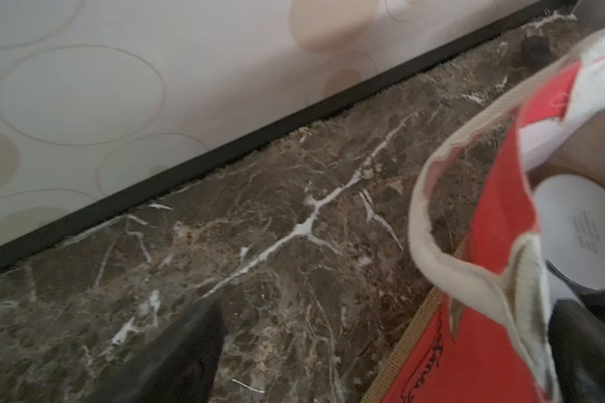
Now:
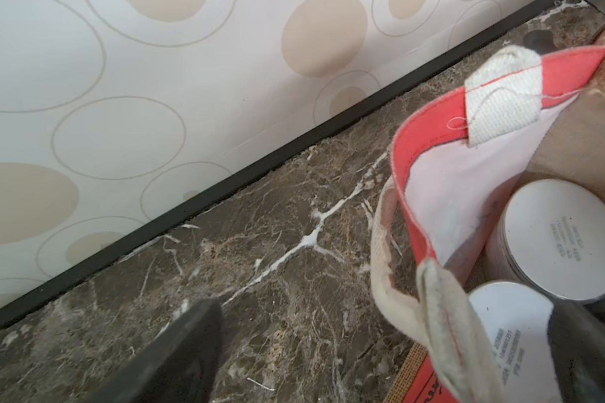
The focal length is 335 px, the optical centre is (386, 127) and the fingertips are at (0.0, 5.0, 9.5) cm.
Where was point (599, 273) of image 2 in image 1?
out of view
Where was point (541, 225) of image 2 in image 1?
[564, 217]
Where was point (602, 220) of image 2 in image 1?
out of view
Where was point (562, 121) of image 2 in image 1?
out of view
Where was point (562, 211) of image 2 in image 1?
[582, 206]
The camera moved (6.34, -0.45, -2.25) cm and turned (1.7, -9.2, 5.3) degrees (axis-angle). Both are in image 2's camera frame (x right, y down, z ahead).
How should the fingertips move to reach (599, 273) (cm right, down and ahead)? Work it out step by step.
Match in image 1: out of view, so can't triangulate
Depth by eye ≈ 23.1 cm
Right of the camera ≈ 14.7 cm
Down from the camera ≈ 9.5 cm
From the fingertips = (right, down, depth) − fingertips = (14.7, 9.5, 23.1) − (0.0, 5.0, 9.5) = (14.7, 4.5, 13.6) cm
Would the fingertips close on that exact spot? no
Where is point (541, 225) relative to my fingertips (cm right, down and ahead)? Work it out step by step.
Match in image 1: (564, 217)
Lens distortion: small
Without the rotation = (564, 217) rotated by (-1.7, 9.2, -5.3) degrees = (651, 217)
Parallax in x = 651 − 541 = 110 px
Pixels from centre = 651 − 386 = 265 px
Depth = (focal length × move right − pixels from centre × move ahead) / parallax = (335 × 6.34 − 265 × (-2.25)) / 110 = (2123.9 − (-596.25)) / 110 = 2720.15 / 110 = 24.7 cm
Right of the camera ≈ 11.5 cm
Down from the camera ≈ 6.8 cm
From the fingertips = (right, down, depth) − fingertips = (11.5, 6.8, 24.7) − (0.0, 5.0, 9.5) = (11.5, 1.8, 15.2) cm
Would the fingertips close on that exact spot? no
